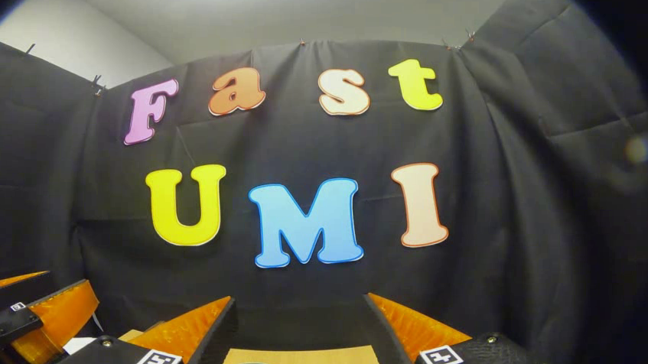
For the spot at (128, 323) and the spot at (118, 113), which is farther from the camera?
Probably the spot at (118, 113).

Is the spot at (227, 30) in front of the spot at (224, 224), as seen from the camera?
no

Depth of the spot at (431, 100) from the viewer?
About 90.2cm from the camera.

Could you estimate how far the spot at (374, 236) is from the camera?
Looks like 75.2cm.

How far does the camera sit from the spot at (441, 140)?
About 84.4cm from the camera.

